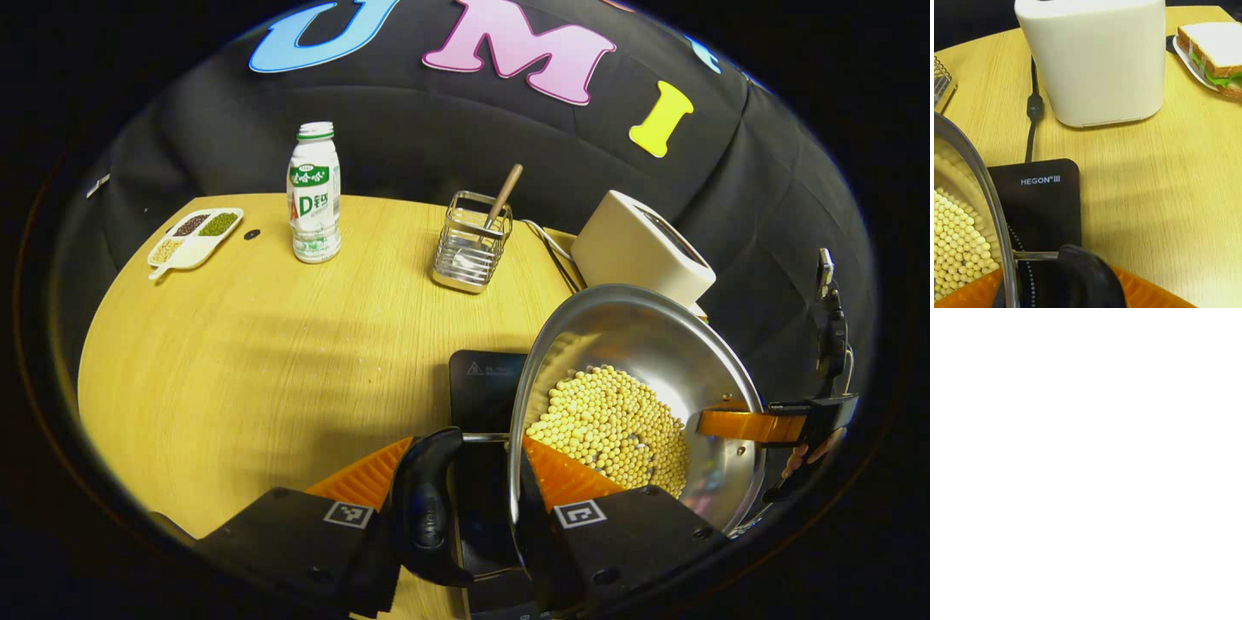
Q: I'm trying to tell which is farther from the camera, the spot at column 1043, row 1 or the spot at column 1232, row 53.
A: The spot at column 1232, row 53
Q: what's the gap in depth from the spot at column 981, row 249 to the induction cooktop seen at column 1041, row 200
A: 0.046 metres
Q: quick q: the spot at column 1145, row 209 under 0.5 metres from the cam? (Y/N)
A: Y
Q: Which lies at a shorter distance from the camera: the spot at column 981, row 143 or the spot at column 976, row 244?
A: The spot at column 976, row 244
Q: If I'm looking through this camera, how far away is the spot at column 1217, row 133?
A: 0.270 metres
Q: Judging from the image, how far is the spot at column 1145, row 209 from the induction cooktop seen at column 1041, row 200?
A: 0.097 metres
